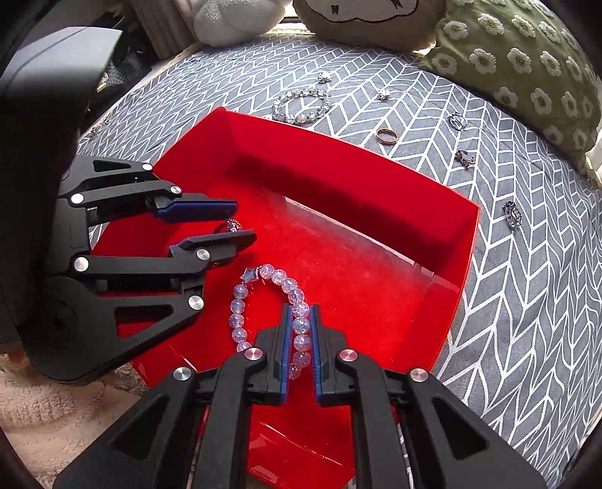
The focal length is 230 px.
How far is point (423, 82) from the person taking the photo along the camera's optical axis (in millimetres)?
240

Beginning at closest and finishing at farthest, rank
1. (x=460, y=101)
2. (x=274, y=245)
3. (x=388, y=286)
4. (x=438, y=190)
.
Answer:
1. (x=438, y=190)
2. (x=388, y=286)
3. (x=274, y=245)
4. (x=460, y=101)

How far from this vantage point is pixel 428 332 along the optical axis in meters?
0.098

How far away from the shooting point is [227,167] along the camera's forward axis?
0.647ft

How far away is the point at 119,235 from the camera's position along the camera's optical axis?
0.129 meters

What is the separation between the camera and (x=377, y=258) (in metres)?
0.149

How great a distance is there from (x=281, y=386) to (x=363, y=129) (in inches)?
8.85

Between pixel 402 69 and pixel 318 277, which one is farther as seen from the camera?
pixel 402 69

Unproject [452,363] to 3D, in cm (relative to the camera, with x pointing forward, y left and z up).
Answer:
(11.5, -10.1, -7.5)

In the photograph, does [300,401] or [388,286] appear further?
[388,286]

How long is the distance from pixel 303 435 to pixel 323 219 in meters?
0.149

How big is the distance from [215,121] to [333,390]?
0.192 metres

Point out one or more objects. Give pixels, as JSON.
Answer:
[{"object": "pale bead bracelet", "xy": [263, 297]}]

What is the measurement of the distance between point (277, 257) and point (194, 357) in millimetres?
92

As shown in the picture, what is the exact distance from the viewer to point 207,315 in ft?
0.482

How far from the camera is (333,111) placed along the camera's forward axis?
22.0cm

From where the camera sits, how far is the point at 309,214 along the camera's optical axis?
16.8 cm

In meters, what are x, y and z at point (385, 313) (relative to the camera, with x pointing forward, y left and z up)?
(0.135, -0.054, -0.040)
